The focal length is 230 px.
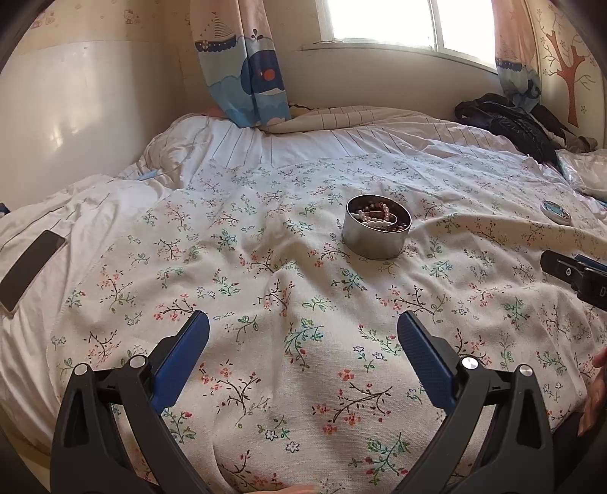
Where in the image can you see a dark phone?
(28, 272)

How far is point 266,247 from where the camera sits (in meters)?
0.35

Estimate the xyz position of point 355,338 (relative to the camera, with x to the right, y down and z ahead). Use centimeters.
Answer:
(5.0, 8.4, 20.1)

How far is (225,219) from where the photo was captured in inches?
15.12

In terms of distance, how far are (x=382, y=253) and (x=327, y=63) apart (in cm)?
107.6

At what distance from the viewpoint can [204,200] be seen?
1.665 ft

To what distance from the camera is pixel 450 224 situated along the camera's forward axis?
32.0 centimetres

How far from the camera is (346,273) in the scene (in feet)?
0.91

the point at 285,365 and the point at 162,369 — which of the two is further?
the point at 285,365

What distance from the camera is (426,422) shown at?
11.7cm

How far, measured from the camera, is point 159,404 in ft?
0.18

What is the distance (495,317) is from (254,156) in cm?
73.7

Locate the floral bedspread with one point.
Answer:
(303, 323)

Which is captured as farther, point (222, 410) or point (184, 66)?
point (184, 66)

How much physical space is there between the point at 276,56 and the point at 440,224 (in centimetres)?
98.4

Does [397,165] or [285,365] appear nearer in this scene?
[285,365]

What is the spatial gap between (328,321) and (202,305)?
0.15m

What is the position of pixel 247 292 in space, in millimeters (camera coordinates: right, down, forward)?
(-68, 57, 287)

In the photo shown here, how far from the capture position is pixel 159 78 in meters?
0.74
